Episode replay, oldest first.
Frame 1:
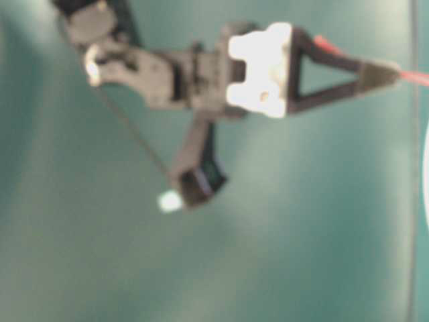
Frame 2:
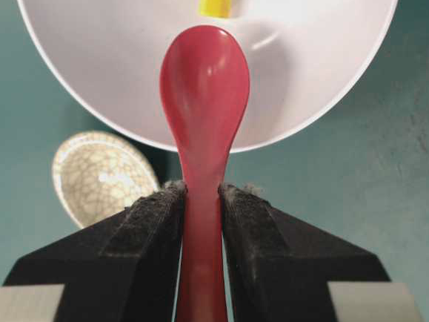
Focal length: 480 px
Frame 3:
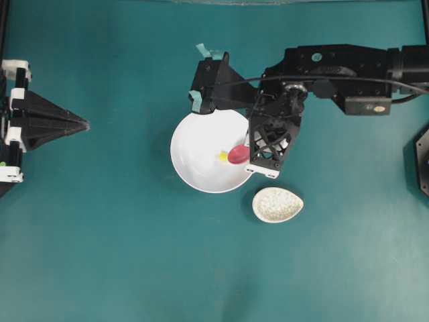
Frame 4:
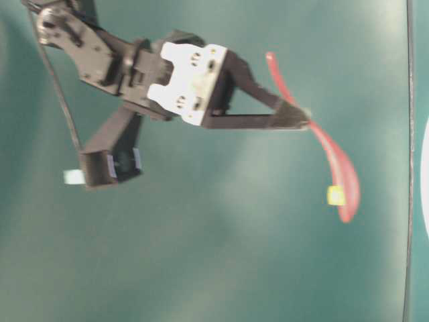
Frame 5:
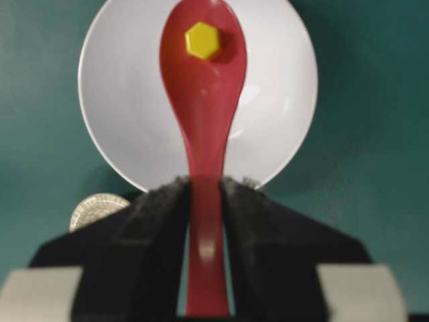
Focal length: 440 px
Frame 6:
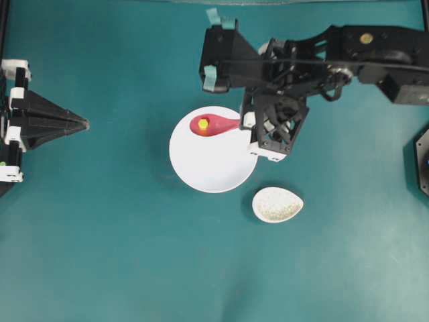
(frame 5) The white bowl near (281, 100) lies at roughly 29.9 cm from the camera.
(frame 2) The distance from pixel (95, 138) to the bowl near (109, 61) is 6.0 cm.
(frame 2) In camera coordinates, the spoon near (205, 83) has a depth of 18.2 cm.
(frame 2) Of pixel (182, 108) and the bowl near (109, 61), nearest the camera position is pixel (182, 108).
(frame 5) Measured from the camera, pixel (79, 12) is 32.7 cm away.
